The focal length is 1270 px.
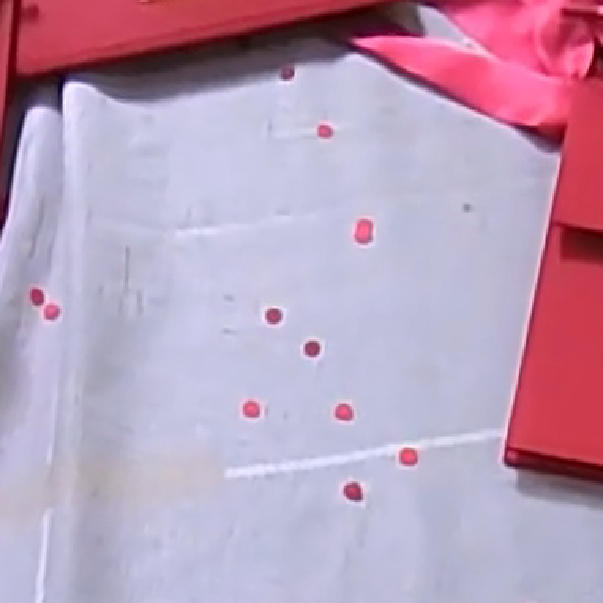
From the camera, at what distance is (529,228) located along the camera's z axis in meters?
0.397

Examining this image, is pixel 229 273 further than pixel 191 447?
Yes

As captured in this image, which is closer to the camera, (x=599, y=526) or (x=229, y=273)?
(x=599, y=526)

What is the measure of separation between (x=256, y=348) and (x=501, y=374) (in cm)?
7.2

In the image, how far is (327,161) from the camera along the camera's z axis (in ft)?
1.386

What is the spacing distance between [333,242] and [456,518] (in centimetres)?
10.4

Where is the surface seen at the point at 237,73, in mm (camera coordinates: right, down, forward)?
(-23, -80, 447)

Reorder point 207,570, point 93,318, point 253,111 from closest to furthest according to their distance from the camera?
point 207,570
point 93,318
point 253,111

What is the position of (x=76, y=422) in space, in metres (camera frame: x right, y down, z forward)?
(-0.064, 0.034, 0.356)

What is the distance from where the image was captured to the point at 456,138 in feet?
1.382

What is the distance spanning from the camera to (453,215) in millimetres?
404

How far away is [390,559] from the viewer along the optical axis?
335 mm

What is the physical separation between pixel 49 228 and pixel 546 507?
17.9cm

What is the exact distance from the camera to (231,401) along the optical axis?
1.201 feet

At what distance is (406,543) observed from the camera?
0.337 m

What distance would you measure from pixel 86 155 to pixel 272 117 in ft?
0.213

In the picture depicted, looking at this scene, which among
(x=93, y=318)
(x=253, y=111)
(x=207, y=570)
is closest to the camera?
(x=207, y=570)

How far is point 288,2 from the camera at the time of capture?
1.489 ft

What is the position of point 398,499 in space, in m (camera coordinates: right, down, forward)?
(0.026, 0.054, 0.345)

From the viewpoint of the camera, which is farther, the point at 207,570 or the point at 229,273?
the point at 229,273

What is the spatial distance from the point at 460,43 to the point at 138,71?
0.369ft

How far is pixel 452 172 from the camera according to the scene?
1.358 ft

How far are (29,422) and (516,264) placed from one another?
15.4cm
